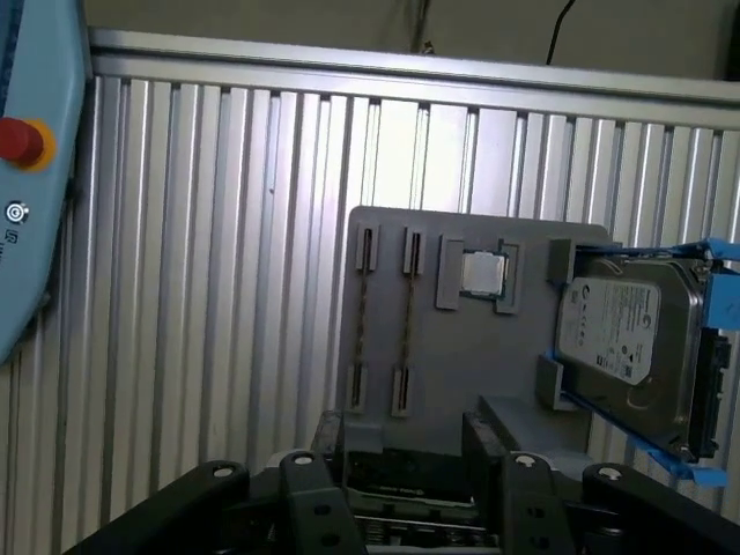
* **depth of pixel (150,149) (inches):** 14.2
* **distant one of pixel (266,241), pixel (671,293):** pixel (266,241)
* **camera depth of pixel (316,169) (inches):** 14.3
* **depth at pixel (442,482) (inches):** 12.1
